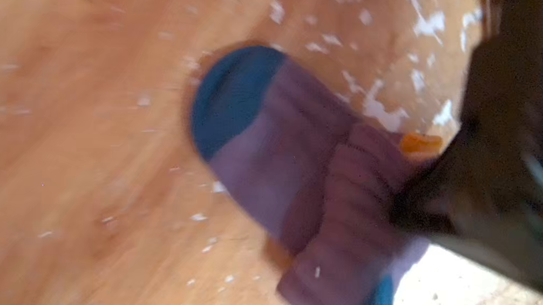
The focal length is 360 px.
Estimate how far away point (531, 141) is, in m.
0.073
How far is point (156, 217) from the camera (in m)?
0.219
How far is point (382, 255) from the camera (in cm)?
16.4
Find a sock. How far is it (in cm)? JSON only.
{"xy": [309, 168], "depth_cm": 20.3}
